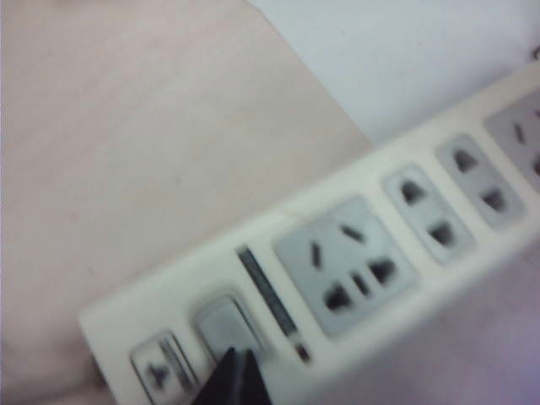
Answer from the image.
Q: How long is a straight line from the fingertips to the button near (225, 326)?
A: 0.3 inches
